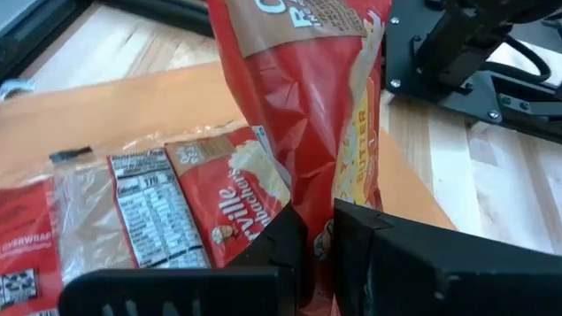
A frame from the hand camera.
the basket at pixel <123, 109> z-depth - 22.7 centimetres
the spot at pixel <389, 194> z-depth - 23.9 centimetres
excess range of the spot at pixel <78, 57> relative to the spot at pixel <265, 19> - 16.7 centimetres
